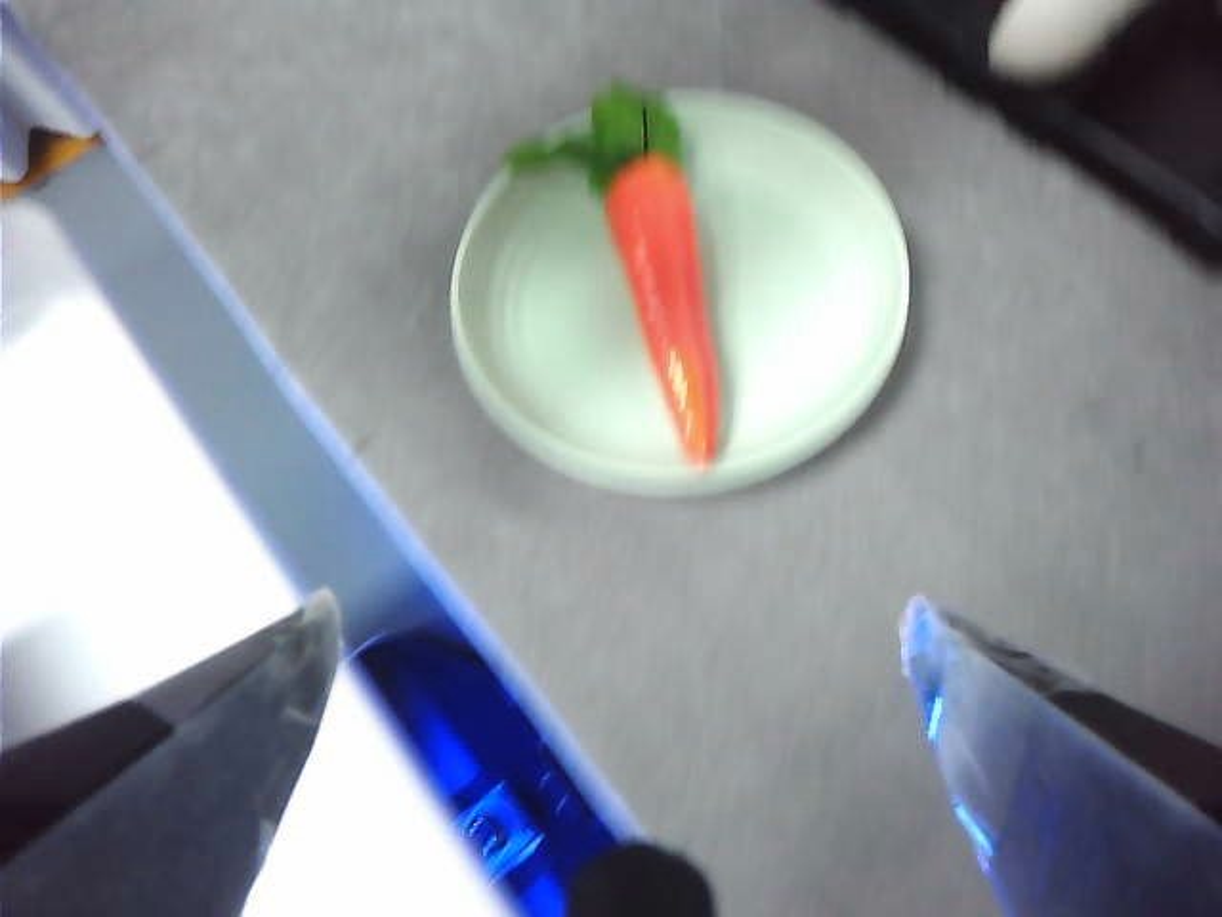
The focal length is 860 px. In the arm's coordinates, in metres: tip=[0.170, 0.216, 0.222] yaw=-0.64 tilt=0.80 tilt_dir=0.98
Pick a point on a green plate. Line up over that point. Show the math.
Green plate: pixel (802, 268)
Going straight down, the gripper lands at: (646, 759)
Offset right in the picture ~ 0.073 m
Offset up in the picture ~ 0.214 m
Picture right, in the arm's axes = (cos(yaw), sin(yaw)) = (cos(-0.64), sin(-0.64)) = (0.802, -0.597)
Picture up, in the arm's axes = (-sin(yaw), cos(yaw)) = (0.597, 0.802)
Move = offset right * picture right + offset up * picture up = 0.073 * (0.802, -0.597) + 0.214 * (0.597, 0.802) = (0.186, 0.128) m
Target = tip + move = (0.170, 0.216) + (0.186, 0.128) = (0.356, 0.344) m
Length of the move = sqrt(0.186**2 + 0.128**2) = 0.226 m
Lined up before moving (within 0.02 m)? 0.226 >= 0.02, so no
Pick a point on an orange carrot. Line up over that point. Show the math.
Orange carrot: pixel (669, 308)
Going straight down, the gripper lands at: (646, 759)
Offset right in the picture ~ 0.010 m
Offset up in the picture ~ 0.179 m
Picture right, in the arm's axes = (cos(yaw), sin(yaw)) = (cos(-0.64), sin(-0.64)) = (0.802, -0.597)
Picture up, in the arm's axes = (-sin(yaw), cos(yaw)) = (0.597, 0.802)
Move = offset right * picture right + offset up * picture up = 0.010 * (0.802, -0.597) + 0.179 * (0.597, 0.802) = (0.115, 0.138) m
Target = tip + move = (0.170, 0.216) + (0.115, 0.138) = (0.285, 0.354) m
Length of the move = sqrt(0.115**2 + 0.138**2) = 0.180 m
Lined up before moving (within 0.02 m)? 0.180 >= 0.02, so no
